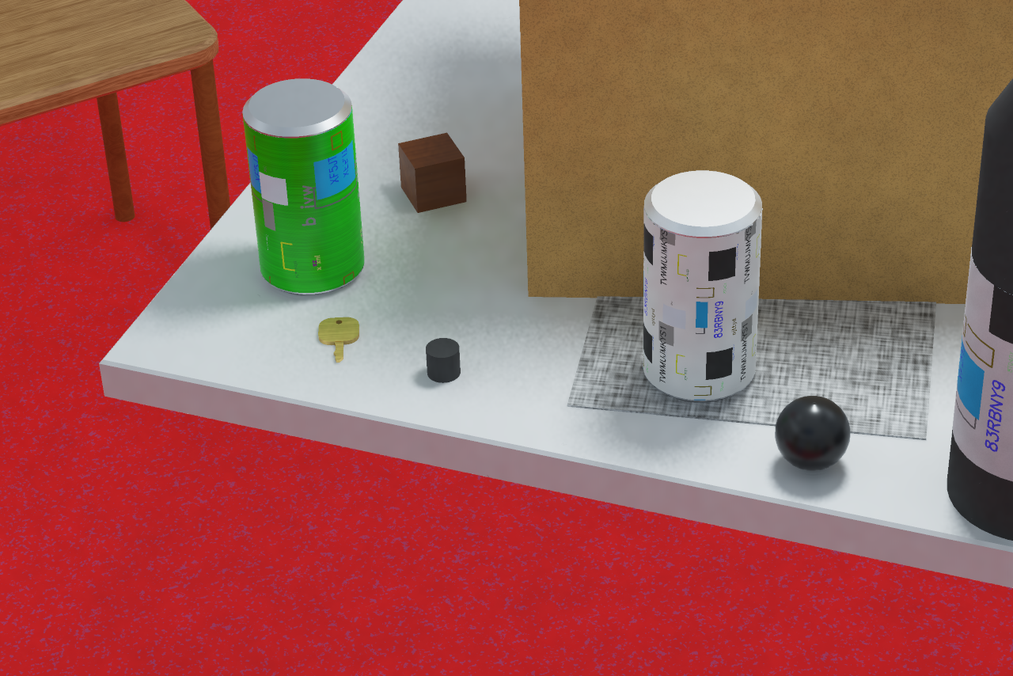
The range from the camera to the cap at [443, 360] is 1.35 m.
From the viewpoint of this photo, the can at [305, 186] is 1.38 m away.
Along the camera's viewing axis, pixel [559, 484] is 1.31 m out.
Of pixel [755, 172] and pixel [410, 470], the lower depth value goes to pixel [755, 172].
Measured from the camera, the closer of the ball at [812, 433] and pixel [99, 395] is the ball at [812, 433].
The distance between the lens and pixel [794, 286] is 1.41 m.
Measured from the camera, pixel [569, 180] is 1.37 m away.
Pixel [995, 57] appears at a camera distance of 1.30 m.
